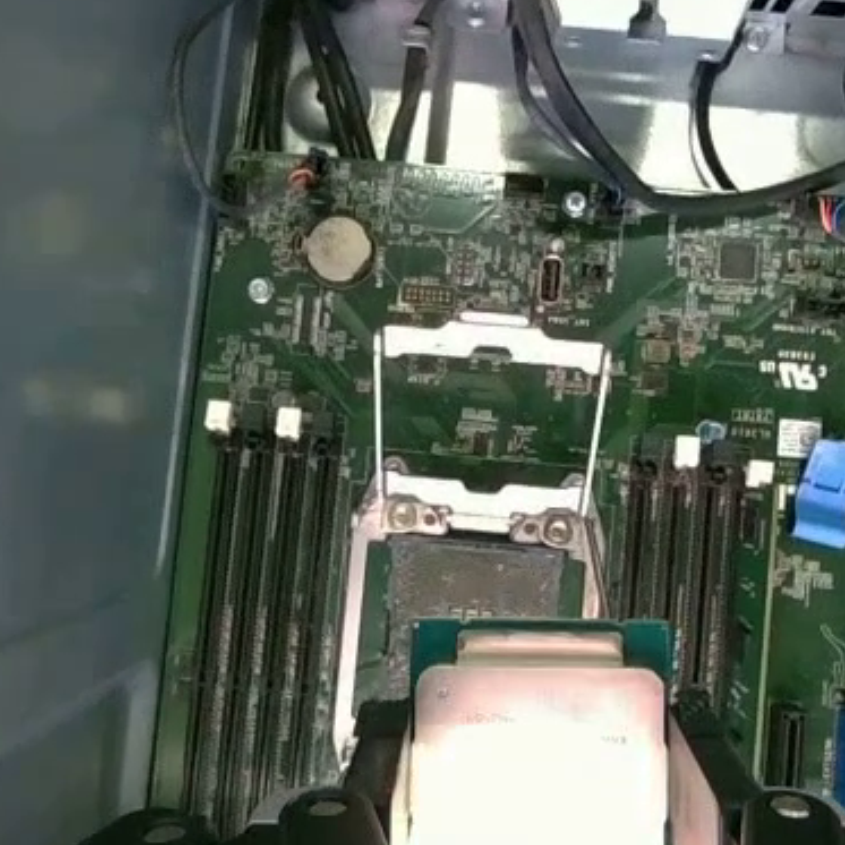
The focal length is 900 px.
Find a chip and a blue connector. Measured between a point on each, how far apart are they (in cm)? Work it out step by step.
Chip: at (735, 254), depth ≈ 27.8 cm
Blue connector: at (825, 497), depth ≈ 26.8 cm
Offset in the image plane ≈ 7.7 cm
Depth offset = 27.8 − 26.8 = 1.0 cm
Straight-line distance = √(offset in the image plane² + depth offset²) = √(7.7² + 1.0²) = 7.8 cm
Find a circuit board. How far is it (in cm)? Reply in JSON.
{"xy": [755, 338], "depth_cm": 27.6}
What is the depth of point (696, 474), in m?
0.261
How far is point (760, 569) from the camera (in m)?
0.245
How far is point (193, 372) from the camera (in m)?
0.274
